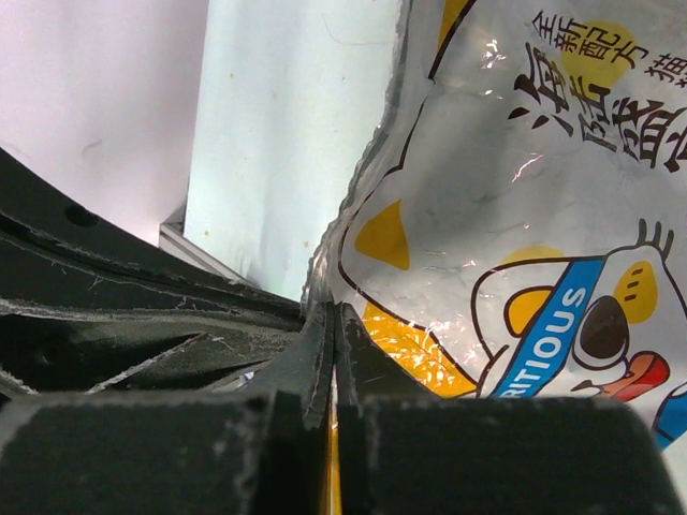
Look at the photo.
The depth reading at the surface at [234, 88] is fifty-nine centimetres.
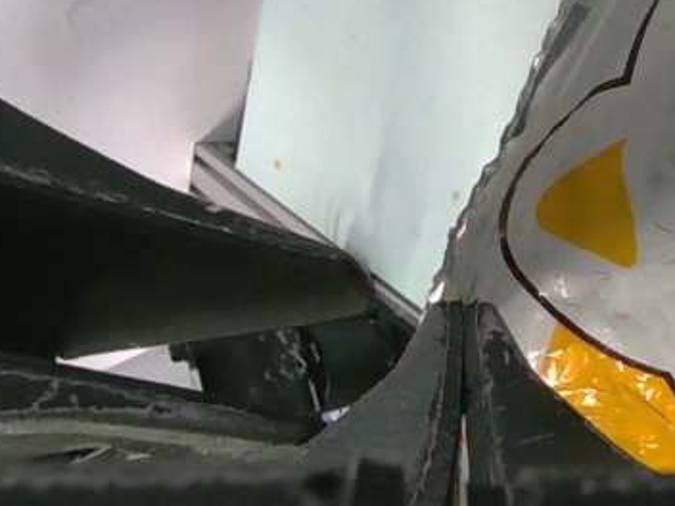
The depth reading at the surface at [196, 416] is thirteen centimetres.
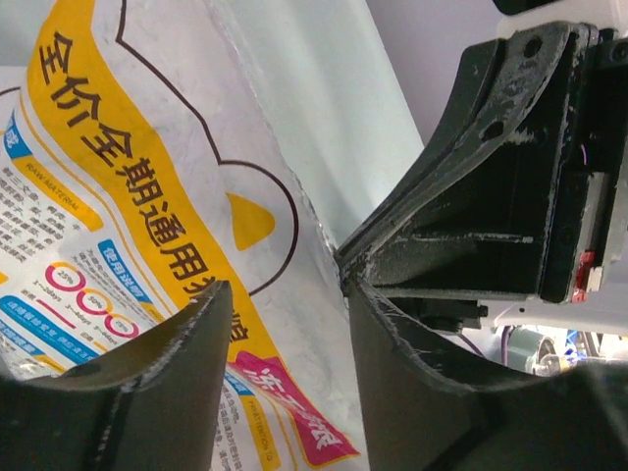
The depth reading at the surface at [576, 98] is sixteen centimetres.
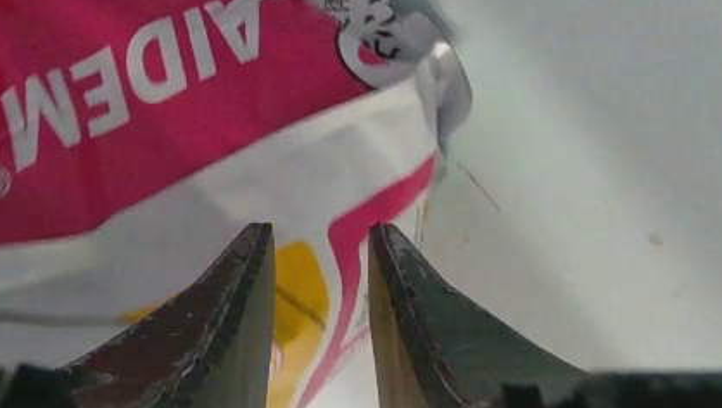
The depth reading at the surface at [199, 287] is ten centimetres.
